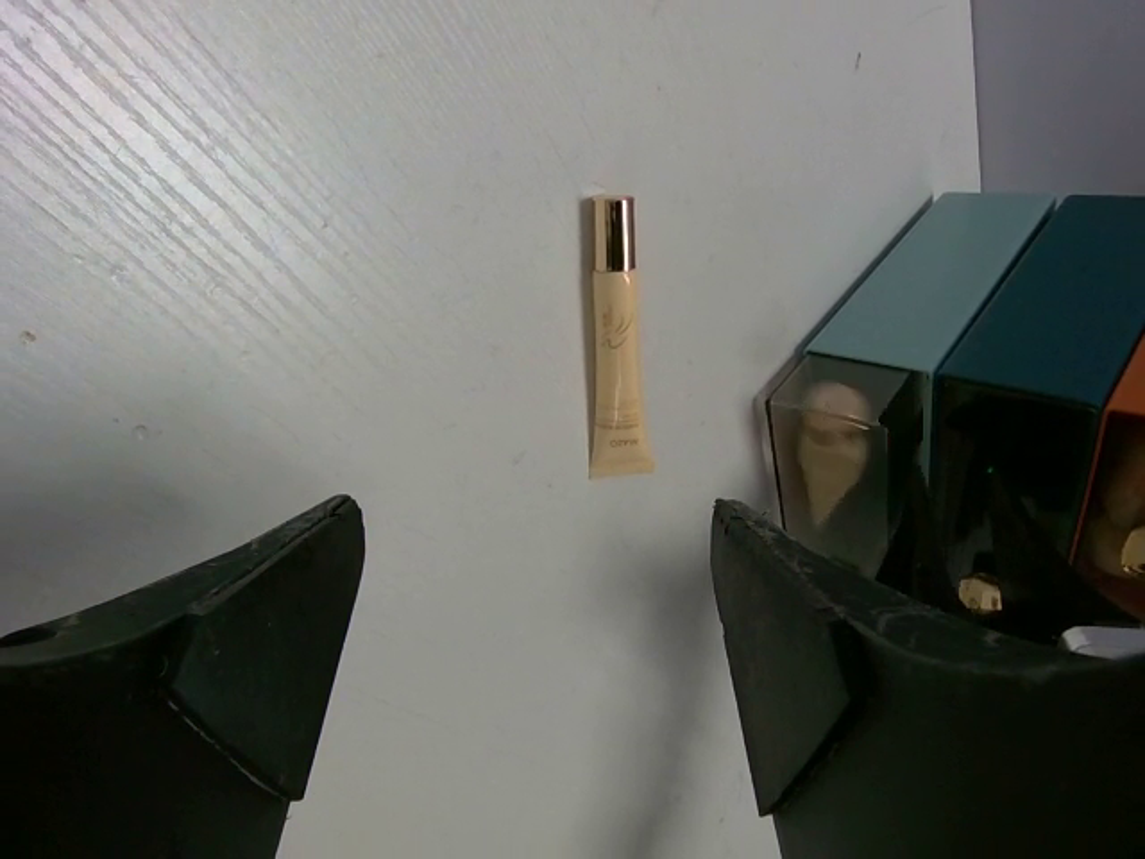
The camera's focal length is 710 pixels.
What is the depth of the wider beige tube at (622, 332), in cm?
31.7
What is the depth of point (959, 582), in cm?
46.0
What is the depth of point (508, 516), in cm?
29.8
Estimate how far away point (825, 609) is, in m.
0.086
